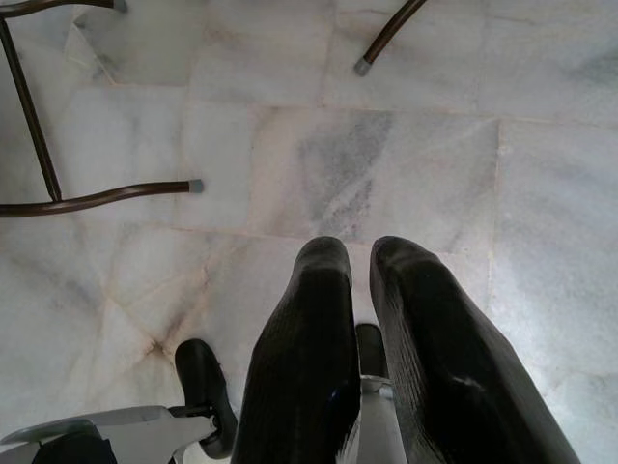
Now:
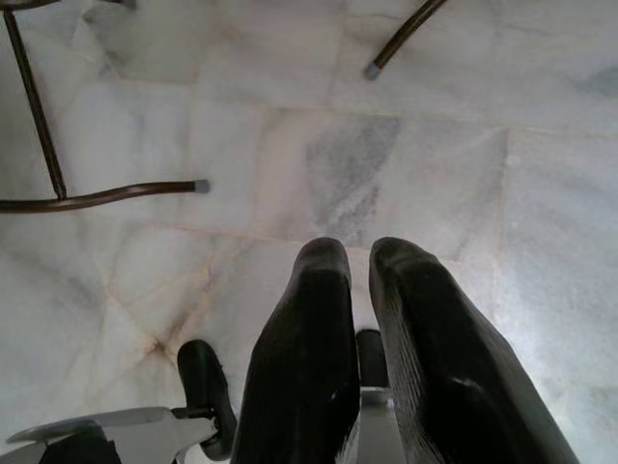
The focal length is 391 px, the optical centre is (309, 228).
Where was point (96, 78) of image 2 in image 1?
[89, 83]
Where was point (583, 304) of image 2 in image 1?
[579, 293]
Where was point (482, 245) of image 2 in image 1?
[476, 236]
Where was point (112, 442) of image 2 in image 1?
[107, 440]
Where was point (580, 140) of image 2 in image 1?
[572, 128]
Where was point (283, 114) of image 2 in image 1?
[275, 112]
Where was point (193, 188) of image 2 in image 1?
[188, 188]
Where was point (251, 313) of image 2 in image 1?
[248, 311]
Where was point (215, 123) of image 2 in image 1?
[208, 123]
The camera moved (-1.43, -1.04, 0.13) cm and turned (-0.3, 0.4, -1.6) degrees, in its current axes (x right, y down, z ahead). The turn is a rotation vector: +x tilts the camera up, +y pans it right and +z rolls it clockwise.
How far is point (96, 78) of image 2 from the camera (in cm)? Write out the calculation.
Match in image 1: (89, 83)
Lens distortion: small
With the camera's turn undone = (89, 83) rotated by (0.3, -0.4, 1.6) degrees = (89, 74)
Shift in x = 89 − 96 = -7 px, too small to triangulate
Depth by eye ≈ 85.6 cm
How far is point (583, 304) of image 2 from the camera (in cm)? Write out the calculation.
Match in image 1: (579, 293)
Lens distortion: small
With the camera's turn undone = (579, 293) rotated by (0.3, -0.4, 1.6) degrees = (573, 298)
Shift in x = 573 − 583 = -10 px
Pixels from centre = 573 − 309 = 264 px
Depth = (focal length × move right − pixels from centre × move ahead) ÷ shift = (391 × (-1.43) − 264 × 0.13) ÷ (-10) = (-559.13 − 34.32) ÷ (-10) = -593.45 ÷ (-10) = 59.3 cm
